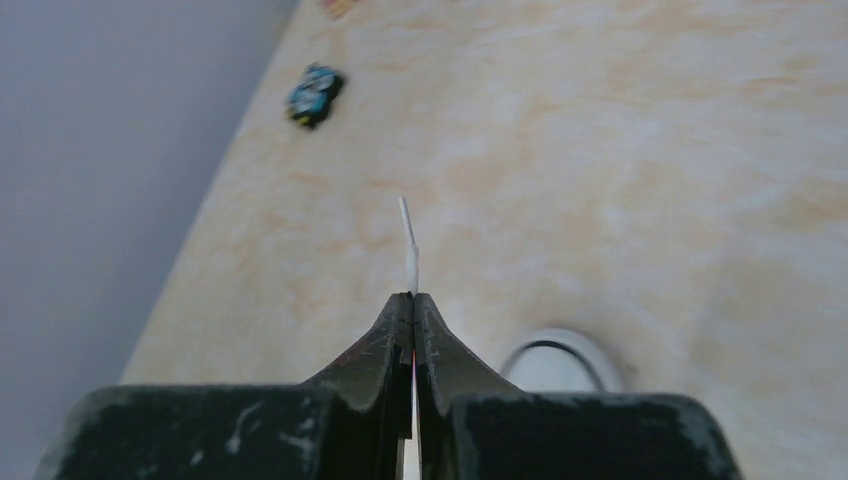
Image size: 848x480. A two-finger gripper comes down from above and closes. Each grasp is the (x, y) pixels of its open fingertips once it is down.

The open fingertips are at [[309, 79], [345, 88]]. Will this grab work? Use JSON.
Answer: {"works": true}

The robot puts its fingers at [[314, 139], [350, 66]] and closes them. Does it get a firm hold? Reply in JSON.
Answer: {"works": false, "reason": "slips"}

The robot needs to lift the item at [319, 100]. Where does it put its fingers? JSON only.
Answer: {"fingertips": [[299, 136], [333, 64]]}

